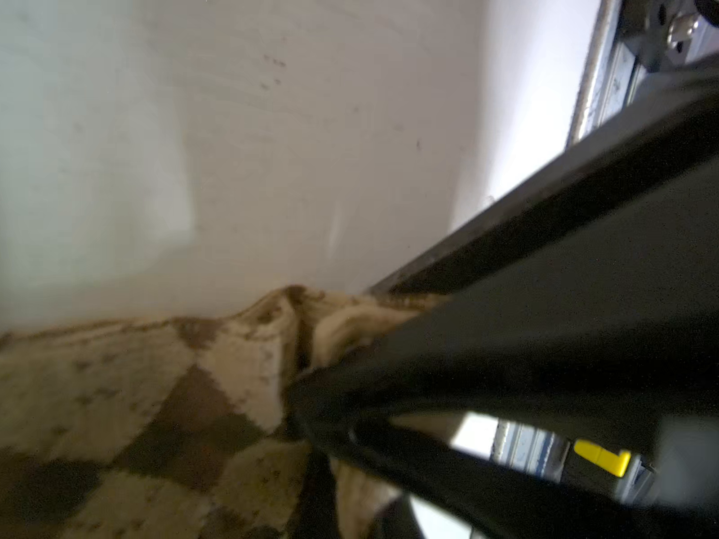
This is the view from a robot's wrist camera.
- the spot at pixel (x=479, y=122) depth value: 9.9 cm
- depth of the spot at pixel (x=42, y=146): 4.5 cm
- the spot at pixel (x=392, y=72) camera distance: 7.6 cm
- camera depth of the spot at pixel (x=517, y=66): 10.4 cm
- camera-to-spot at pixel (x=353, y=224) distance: 8.1 cm
